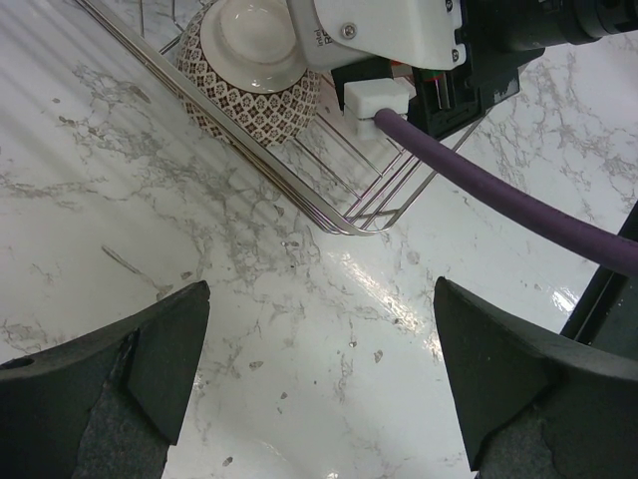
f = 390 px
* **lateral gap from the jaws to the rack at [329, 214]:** 0.005m to the right
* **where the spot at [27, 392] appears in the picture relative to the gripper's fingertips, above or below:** below
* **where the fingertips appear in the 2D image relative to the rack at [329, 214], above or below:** below
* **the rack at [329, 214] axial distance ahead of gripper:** 0.079m
